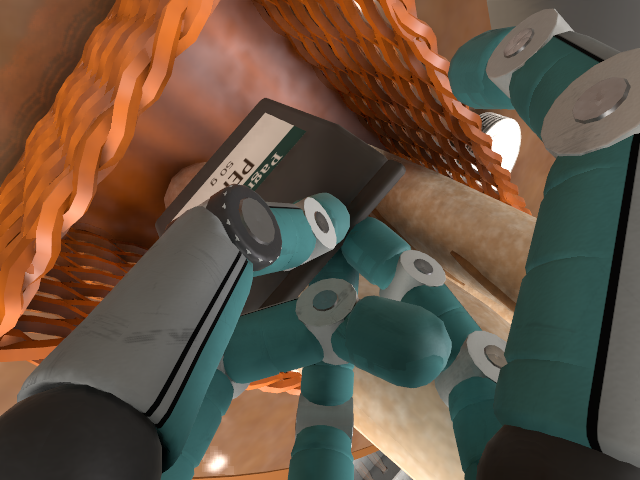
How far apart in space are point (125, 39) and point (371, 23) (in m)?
0.145

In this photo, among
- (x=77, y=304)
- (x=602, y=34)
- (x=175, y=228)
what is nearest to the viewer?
(x=175, y=228)

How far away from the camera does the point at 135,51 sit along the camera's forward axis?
19.0 cm

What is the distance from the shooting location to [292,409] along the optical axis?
26.27 inches

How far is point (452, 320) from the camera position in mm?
116

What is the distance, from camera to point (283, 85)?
38.8 centimetres

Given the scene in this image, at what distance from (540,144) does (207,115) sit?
0.648 meters

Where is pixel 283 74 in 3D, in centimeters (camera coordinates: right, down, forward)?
(-3.4, -15.3, 38.3)

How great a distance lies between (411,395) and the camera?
174 millimetres

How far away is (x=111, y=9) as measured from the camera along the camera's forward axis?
288 mm

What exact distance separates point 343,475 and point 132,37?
21.1 cm

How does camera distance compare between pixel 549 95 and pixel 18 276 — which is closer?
pixel 549 95

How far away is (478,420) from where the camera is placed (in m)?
0.097

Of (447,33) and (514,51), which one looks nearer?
(514,51)

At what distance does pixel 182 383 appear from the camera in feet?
0.165

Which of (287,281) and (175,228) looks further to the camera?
(287,281)

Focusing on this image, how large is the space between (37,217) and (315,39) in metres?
0.249

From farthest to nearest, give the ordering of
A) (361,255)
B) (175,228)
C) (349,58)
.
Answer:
(349,58), (361,255), (175,228)

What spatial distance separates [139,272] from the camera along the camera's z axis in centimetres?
6.1

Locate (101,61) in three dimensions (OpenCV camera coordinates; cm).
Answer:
(-12.3, -10.0, 23.2)

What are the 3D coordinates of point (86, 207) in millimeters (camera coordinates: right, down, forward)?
(-104, -14, 183)

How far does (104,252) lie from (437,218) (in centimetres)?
26.9

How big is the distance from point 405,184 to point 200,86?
0.646 ft
